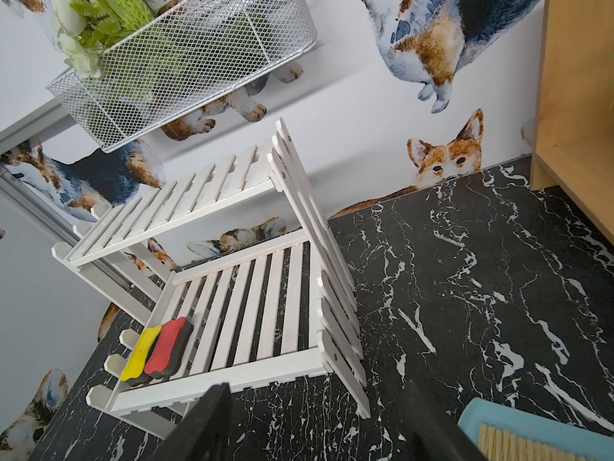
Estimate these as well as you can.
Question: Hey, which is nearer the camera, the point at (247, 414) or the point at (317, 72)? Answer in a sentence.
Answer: Between the point at (247, 414) and the point at (317, 72), the one more in the foreground is the point at (247, 414).

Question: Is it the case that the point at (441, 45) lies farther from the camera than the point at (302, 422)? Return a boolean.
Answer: true

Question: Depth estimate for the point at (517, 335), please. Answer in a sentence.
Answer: The point at (517, 335) has a depth from the camera of 33.9 centimetres.

